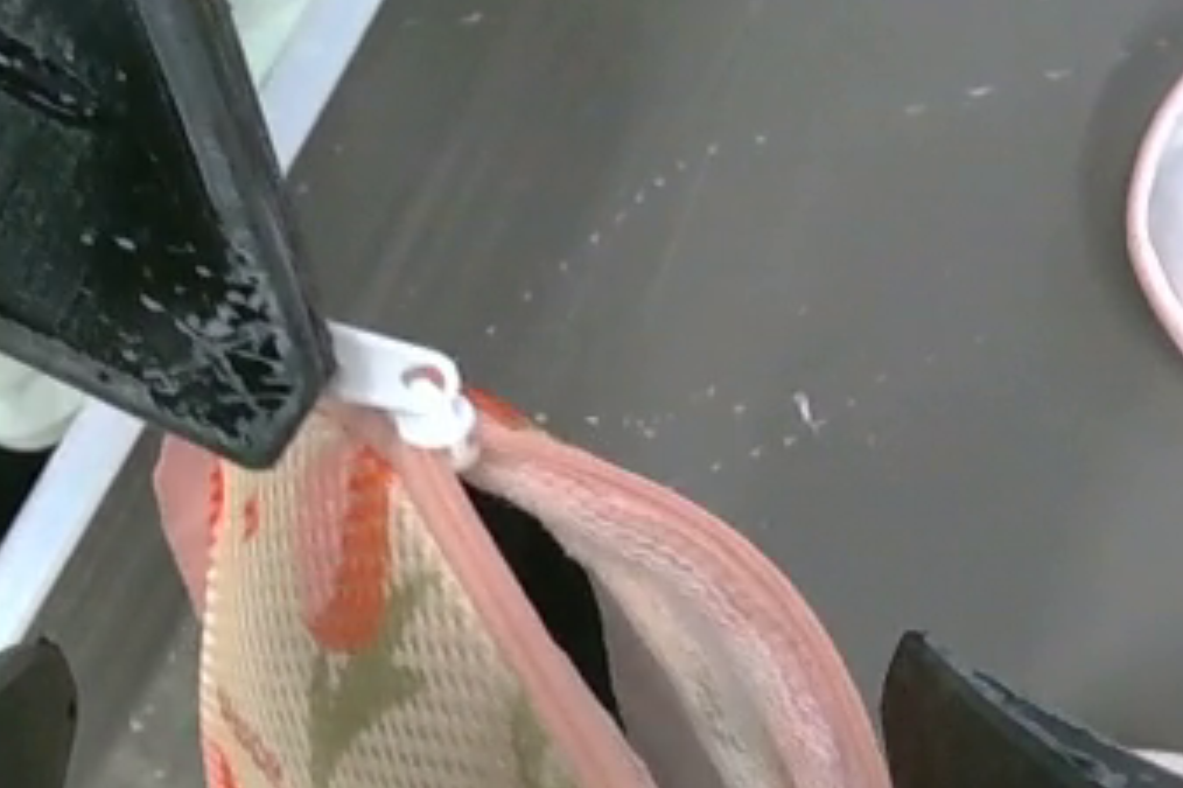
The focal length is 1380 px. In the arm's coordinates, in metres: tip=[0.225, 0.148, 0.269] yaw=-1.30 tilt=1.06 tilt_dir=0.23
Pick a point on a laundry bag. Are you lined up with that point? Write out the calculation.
Laundry bag: pixel (421, 719)
Where the gripper would land, going straight down: (476, 670)
Error right in the picture ~ -0.006 m
Error up in the picture ~ -0.006 m
Picture right, in the arm's axes = (cos(yaw), sin(yaw)) = (cos(-1.30), sin(-1.30)) = (0.267, -0.964)
Picture up, in the arm's axes = (-sin(yaw), cos(yaw)) = (0.964, 0.267)
Move = error right * picture right + error up * picture up = -0.006 * (0.267, -0.964) + (-0.006) * (0.964, 0.267) = (-0.007, 0.004) m
Target = tip + move = (0.225, 0.148) + (-0.007, 0.004) = (0.218, 0.152) m
Distance to move = sqrt((-0.007)**2 + 0.004**2) = 0.008 m
Lined up (within 0.02 m)? 0.008 < 0.02, so yes
